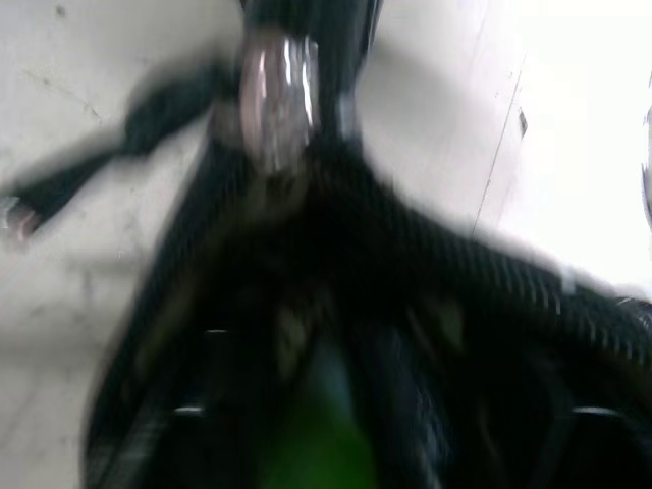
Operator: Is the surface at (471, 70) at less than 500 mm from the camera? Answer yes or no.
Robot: Yes
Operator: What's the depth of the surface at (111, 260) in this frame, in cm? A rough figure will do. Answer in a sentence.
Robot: From the viewpoint of this photo, the surface at (111, 260) is 13 cm away.
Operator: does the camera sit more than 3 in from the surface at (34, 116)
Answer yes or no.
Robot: Yes
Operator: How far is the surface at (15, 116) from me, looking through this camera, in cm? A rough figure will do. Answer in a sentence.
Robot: The z-distance from the camera to the surface at (15, 116) is 11 cm.
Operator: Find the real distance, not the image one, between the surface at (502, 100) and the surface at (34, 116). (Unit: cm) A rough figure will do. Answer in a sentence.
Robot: The Euclidean distance from the surface at (502, 100) to the surface at (34, 116) measures 23 cm.
